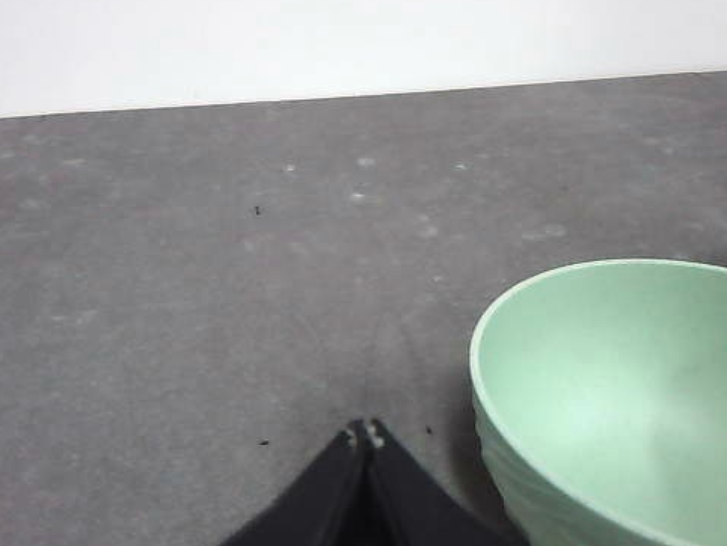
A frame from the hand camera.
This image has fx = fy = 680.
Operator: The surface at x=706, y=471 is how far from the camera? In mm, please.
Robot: 270 mm
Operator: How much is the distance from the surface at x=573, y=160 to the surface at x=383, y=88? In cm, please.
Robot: 27.5 cm
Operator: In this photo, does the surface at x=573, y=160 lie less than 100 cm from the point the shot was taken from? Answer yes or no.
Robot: yes
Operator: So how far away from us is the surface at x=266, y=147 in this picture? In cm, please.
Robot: 65.0 cm
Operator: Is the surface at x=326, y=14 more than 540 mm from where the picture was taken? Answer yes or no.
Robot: yes
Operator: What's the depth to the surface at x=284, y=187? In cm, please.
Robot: 56.4 cm
